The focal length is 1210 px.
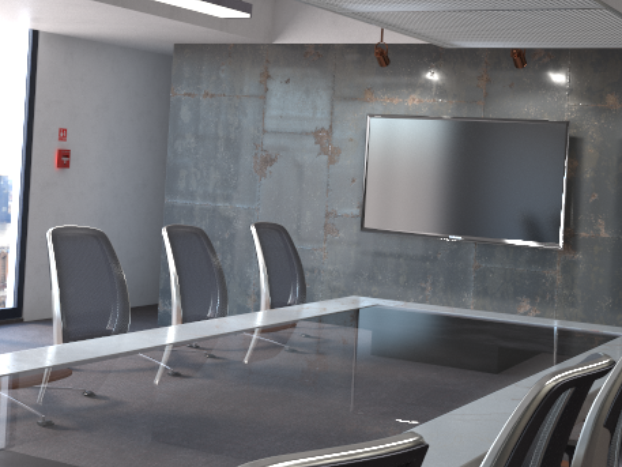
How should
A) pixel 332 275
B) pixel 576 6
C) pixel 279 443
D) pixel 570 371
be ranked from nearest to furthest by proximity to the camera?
1. pixel 570 371
2. pixel 279 443
3. pixel 576 6
4. pixel 332 275

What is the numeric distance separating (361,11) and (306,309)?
1601 mm

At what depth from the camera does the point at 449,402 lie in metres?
4.17

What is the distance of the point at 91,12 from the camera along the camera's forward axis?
28.4 feet

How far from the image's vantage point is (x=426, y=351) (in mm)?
5286

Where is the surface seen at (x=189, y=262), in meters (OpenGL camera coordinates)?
(-0.62, -0.15, -6.20)

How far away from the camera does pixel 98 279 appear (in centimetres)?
560

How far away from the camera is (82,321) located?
18.0 ft

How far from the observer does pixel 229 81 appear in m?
10.5

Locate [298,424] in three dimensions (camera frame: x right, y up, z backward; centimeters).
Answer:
(-4, -56, -365)

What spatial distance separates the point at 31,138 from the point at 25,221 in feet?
2.40

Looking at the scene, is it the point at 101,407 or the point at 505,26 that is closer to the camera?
the point at 101,407

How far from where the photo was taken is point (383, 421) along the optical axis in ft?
12.4

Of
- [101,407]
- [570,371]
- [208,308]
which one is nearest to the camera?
[570,371]

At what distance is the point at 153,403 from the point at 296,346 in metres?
1.46

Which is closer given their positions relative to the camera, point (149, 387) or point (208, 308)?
point (149, 387)

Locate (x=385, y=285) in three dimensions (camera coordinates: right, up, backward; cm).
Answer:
(60, -41, -990)

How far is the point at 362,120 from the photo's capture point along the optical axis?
392 inches

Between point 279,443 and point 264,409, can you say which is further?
point 264,409

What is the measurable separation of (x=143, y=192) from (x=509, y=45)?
5.52m

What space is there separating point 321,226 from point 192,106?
164 centimetres

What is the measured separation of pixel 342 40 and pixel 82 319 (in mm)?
5118

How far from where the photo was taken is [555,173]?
916 cm
